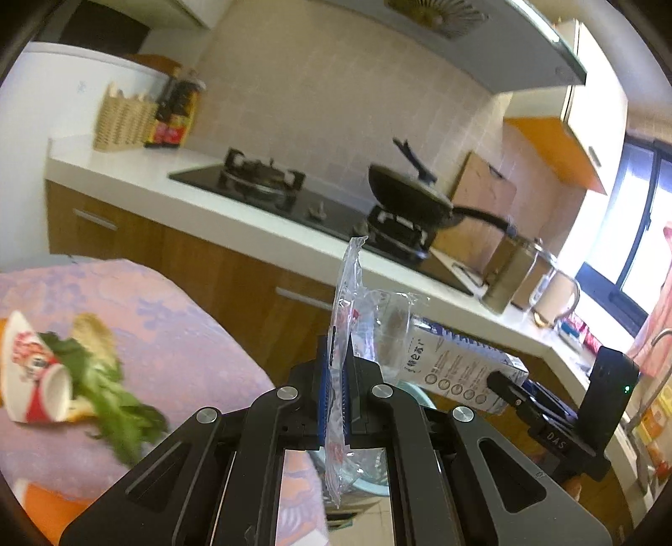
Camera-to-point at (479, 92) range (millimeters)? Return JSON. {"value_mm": 738}
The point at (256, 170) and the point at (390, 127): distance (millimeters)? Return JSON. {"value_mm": 540}
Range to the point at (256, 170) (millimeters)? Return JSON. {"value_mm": 579}
